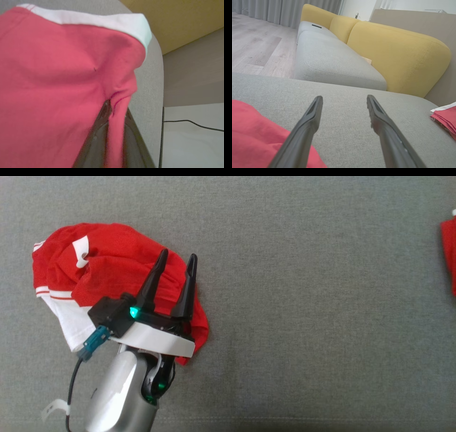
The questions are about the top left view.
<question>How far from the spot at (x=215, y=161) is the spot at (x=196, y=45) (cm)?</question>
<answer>52.6</answer>
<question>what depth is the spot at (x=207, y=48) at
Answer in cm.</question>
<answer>41.7</answer>
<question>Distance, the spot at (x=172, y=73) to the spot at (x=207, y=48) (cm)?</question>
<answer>14.8</answer>
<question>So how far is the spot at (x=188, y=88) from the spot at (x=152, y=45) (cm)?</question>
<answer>24.8</answer>
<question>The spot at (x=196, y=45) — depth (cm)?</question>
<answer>45.3</answer>
